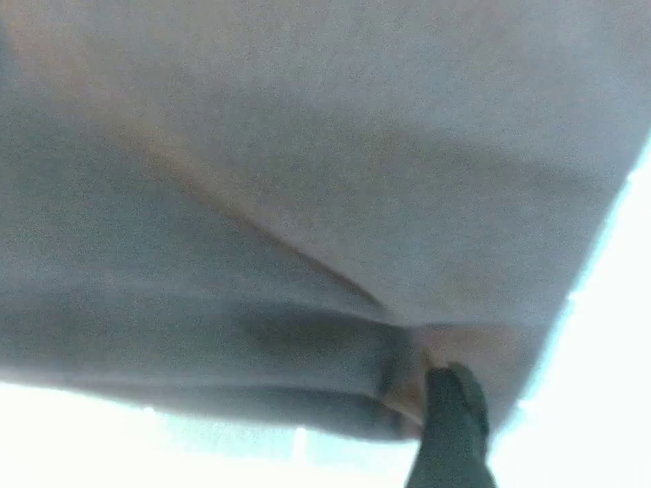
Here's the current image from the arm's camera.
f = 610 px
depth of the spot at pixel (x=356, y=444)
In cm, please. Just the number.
18.7

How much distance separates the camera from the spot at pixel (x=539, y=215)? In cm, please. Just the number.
16.9

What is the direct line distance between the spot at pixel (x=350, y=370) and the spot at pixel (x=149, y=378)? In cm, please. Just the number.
5.5

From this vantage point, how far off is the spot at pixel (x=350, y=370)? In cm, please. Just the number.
17.4

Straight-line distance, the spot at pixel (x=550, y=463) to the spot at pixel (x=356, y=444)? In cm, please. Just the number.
7.3

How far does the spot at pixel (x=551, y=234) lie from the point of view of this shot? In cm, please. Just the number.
17.3

